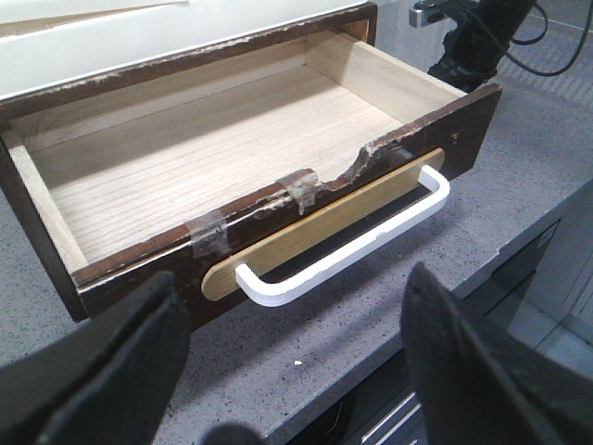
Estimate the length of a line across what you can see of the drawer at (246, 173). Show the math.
True size ~ 35.9 cm
Edges: (28, 232), (494, 108)
Apparent size = sqrt((494 - 28)**2 + (232 - 108)**2) = 482 px
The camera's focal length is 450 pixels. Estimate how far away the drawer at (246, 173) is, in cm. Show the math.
Depth = focal length * true size / apparent size = 450 * 35.9 / 482 = 33.5 cm
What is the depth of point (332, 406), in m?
0.38
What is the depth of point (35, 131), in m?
0.38
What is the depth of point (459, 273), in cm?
44.1
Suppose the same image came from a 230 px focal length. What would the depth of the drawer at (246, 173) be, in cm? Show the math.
Depth = focal length * true size / apparent size = 230 * 35.9 / 482 = 17.1 cm
